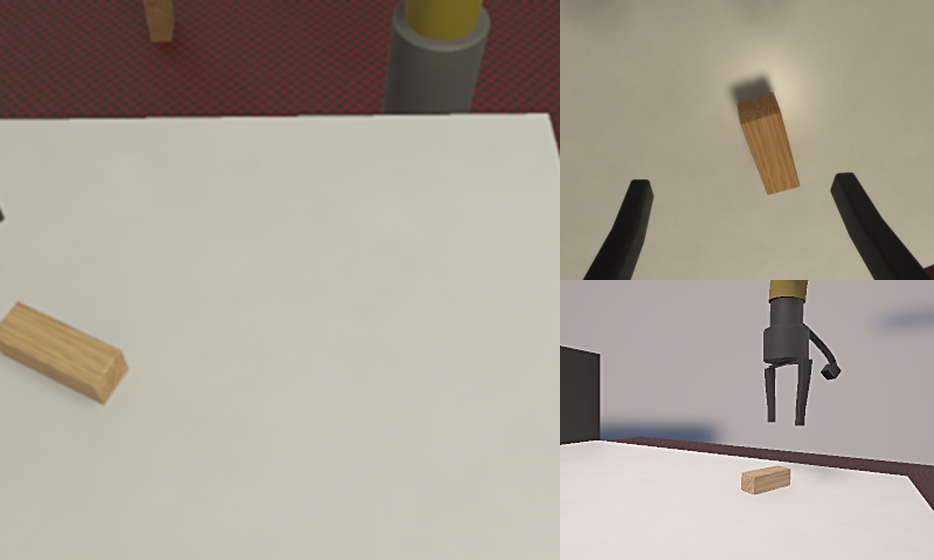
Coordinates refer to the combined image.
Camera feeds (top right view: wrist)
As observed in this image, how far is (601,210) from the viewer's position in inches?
11.52

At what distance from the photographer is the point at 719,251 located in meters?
0.367

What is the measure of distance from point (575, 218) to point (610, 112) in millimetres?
158

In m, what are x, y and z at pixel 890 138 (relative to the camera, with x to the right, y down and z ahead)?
(0.134, -0.001, 0.274)

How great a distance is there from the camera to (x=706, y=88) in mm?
219

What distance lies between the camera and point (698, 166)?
0.269m

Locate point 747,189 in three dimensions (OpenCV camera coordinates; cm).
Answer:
(-0.1, 5.3, 29.6)

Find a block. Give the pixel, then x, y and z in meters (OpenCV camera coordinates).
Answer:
(768, 142), at (0.017, 0.002, 0.221)

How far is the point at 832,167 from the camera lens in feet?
0.953

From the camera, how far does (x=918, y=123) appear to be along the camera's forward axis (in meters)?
0.267

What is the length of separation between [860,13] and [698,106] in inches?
5.29

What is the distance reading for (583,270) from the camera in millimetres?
363

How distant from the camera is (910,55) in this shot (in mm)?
224
